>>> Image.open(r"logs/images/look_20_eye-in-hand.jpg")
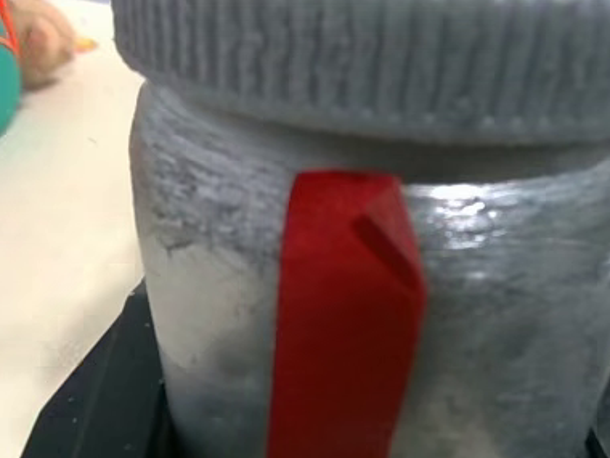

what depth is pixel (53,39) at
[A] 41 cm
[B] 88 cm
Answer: [A] 41 cm
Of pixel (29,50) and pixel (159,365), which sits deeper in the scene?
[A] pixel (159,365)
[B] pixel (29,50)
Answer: [B] pixel (29,50)
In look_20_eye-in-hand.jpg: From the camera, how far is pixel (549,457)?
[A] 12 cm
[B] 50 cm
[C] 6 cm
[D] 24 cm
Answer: [C] 6 cm
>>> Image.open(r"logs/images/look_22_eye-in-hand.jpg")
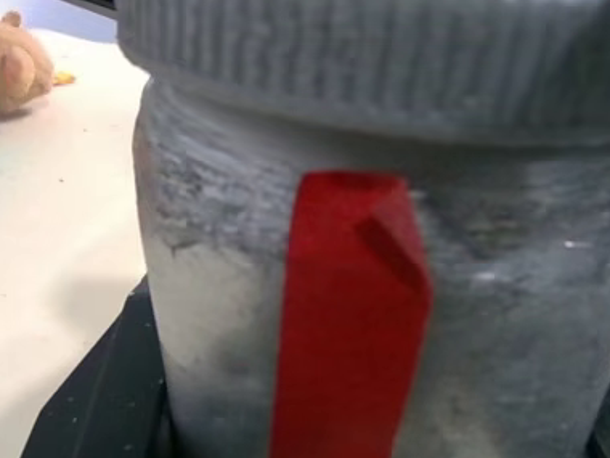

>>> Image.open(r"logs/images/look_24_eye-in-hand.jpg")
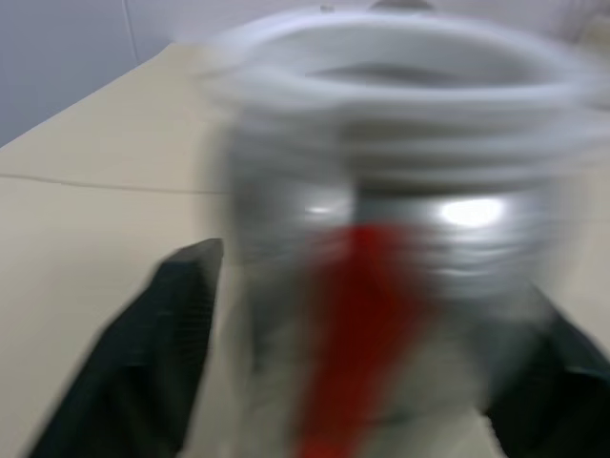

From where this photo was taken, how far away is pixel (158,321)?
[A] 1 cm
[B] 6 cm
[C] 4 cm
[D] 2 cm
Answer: [B] 6 cm
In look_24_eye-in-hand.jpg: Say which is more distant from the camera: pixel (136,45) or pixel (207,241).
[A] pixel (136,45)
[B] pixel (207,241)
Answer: [A] pixel (136,45)
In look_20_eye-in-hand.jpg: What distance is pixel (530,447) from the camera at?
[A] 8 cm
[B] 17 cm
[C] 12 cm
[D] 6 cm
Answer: [D] 6 cm
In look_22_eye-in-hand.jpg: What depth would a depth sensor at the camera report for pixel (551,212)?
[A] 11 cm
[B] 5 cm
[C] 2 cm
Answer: [B] 5 cm
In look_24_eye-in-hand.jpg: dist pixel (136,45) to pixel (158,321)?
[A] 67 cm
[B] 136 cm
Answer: [A] 67 cm
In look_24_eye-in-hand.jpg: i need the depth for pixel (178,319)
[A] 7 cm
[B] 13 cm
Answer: [A] 7 cm
